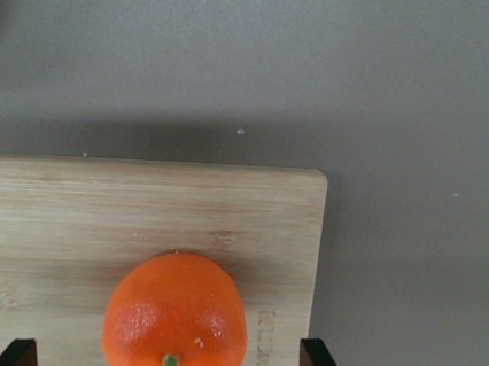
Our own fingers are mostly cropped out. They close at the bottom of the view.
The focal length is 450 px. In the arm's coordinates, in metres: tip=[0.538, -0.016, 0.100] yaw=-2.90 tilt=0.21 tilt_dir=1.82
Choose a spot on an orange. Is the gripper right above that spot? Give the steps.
Orange: pixel (175, 331)
Going straight down, the gripper lands at: (176, 271)
Error right in the image ≈ 0.000 m
Error up in the image ≈ -0.018 m
Image right, in the arm's axes = (cos(yaw), sin(yaw)) = (cos(-2.90), sin(-2.90)) = (-0.971, -0.239)
Image up, in the arm's axes = (-sin(yaw), cos(yaw)) = (0.239, -0.971)
Move = error right * image right + error up * image up = 0.000 * (-0.971, -0.239) + (-0.018) * (0.239, -0.971) = (-0.004, 0.017) m
New position = tip + move = (0.538, -0.016) + (-0.004, 0.017) = (0.534, 0.001) m
Length of the move = sqrt((-0.004)^2 + 0.017^2) = 0.017 m
Lined up (within 0.02 m)? 0.017 < 0.02, so yes
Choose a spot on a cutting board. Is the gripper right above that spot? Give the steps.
Cutting board: pixel (26, 243)
Going straight down, the gripper lands at: (176, 271)
Error right in the image ≈ -0.086 m
Error up in the image ≈ 0.002 m
Image right, in the arm's axes = (cos(yaw), sin(yaw)) = (cos(-2.90), sin(-2.90)) = (-0.971, -0.239)
Image up, in the arm's axes = (-sin(yaw), cos(yaw)) = (0.239, -0.971)
Move = error right * image right + error up * image up = -0.086 * (-0.971, -0.239) + 0.002 * (0.239, -0.971) = (0.084, 0.019) m
New position = tip + move = (0.538, -0.016) + (0.084, 0.019) = (0.622, 0.003) m
Length of the move = sqrt(0.084^2 + 0.019^2) = 0.086 m
Lined up (within 0.02 m)? 0.086 >= 0.02, so no
